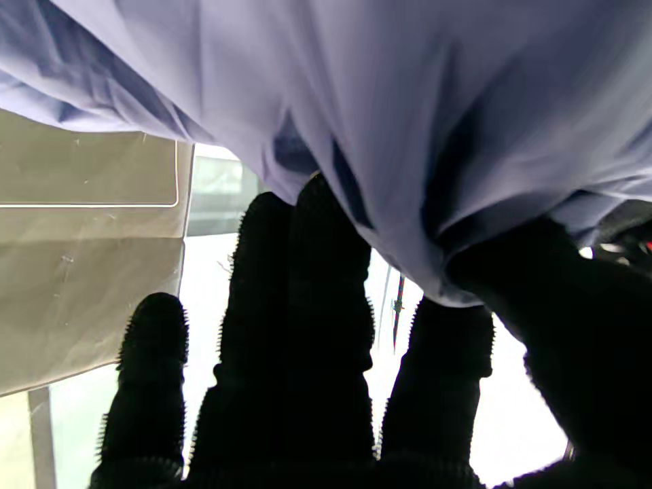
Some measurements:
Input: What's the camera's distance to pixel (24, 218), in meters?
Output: Roughly 0.401 meters.
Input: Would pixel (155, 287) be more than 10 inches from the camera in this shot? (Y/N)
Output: Y.
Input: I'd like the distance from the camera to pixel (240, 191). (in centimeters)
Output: 60.8 centimeters from the camera.
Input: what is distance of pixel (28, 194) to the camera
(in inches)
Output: It's roughly 15.7 inches from the lens.
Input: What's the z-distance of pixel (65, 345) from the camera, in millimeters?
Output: I'd say 453 millimeters.
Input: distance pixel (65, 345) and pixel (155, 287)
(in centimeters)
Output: The distance is about 12.0 centimeters.
